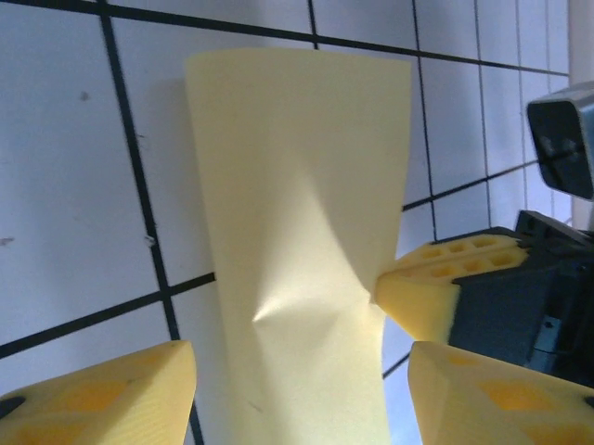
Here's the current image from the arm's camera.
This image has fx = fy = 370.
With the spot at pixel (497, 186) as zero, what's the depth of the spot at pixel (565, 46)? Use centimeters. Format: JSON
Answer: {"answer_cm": 13.7}
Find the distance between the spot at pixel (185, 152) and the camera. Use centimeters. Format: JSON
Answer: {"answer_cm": 14.1}
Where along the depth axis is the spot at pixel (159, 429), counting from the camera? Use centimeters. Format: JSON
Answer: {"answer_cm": 7.1}
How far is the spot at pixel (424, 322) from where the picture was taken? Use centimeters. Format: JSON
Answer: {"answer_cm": 15.2}
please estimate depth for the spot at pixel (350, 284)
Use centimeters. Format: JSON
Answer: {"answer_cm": 16.6}
